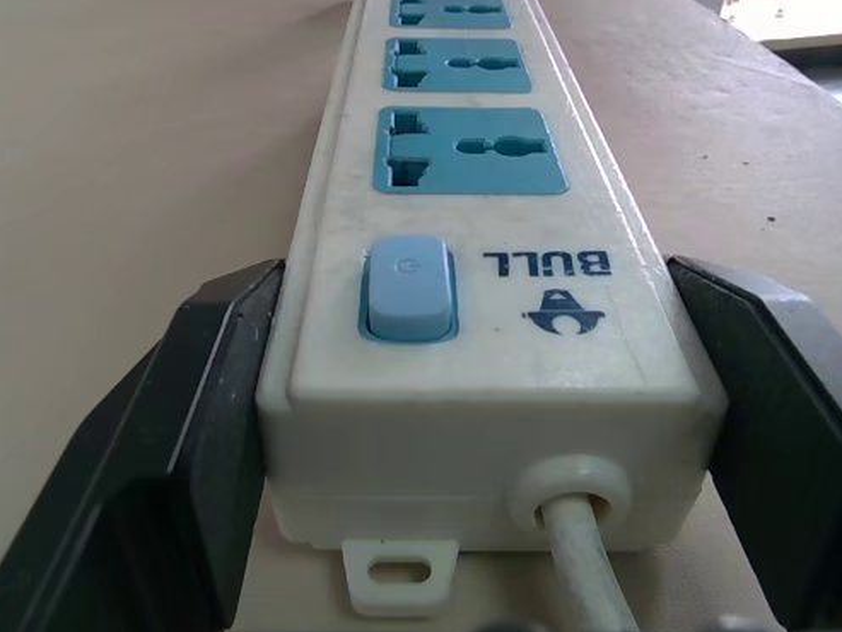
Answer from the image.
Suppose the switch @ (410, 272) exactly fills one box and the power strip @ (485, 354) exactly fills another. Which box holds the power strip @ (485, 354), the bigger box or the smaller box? the bigger box
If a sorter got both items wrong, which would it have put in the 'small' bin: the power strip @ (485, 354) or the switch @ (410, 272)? the power strip
